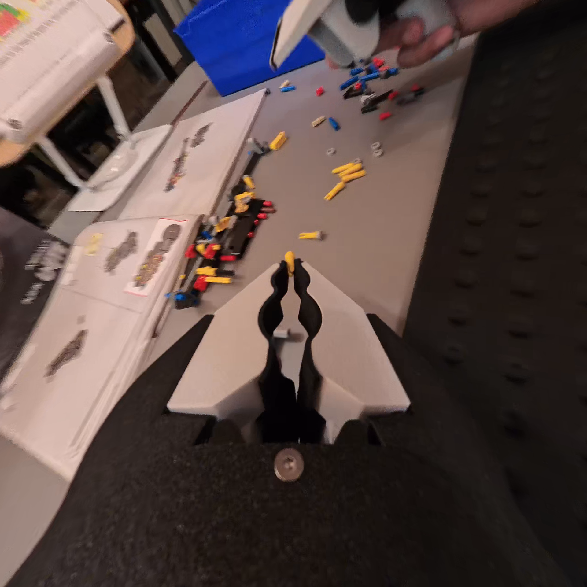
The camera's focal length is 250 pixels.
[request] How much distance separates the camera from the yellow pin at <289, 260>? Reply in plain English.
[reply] It's about 0.139 m away.
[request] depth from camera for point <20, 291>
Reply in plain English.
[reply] Depth: 0.319 m.
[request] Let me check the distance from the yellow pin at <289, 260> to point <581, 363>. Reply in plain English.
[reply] Looks like 0.136 m.
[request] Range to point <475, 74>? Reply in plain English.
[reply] Around 0.205 m.
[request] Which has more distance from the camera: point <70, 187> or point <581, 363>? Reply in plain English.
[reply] Point <70, 187> sits farther back.
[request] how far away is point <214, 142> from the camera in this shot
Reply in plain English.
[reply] The depth is 0.374 m.
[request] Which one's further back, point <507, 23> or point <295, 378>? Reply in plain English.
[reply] That's point <507, 23>.
